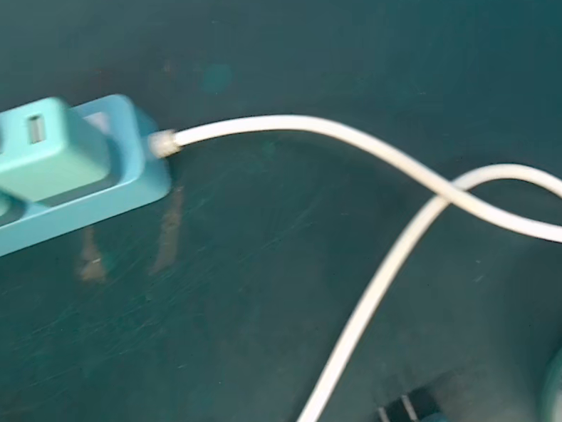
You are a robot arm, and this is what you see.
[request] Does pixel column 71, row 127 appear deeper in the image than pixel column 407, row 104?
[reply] no
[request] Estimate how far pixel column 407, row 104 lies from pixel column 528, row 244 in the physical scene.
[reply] approx. 10.5cm
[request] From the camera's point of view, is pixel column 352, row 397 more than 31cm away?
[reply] no
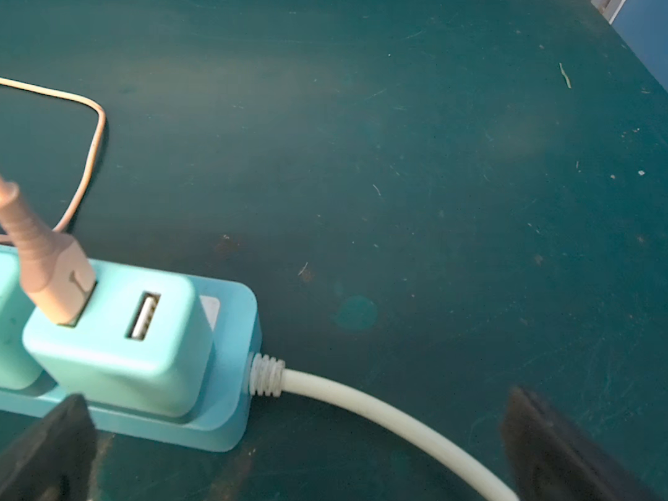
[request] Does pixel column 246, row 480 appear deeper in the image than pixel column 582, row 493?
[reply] yes
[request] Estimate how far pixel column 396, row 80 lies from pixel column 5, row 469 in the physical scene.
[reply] approx. 29.4cm
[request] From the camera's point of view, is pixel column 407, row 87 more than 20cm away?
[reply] yes
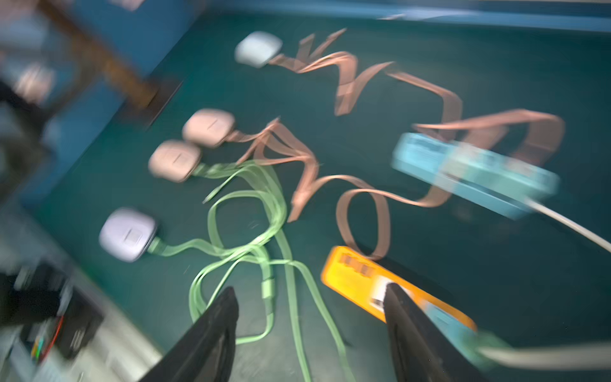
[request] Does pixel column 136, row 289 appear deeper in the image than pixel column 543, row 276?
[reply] yes
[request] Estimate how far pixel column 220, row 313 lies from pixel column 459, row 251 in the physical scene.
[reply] approx. 31.3cm
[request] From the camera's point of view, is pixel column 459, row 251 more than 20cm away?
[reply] yes
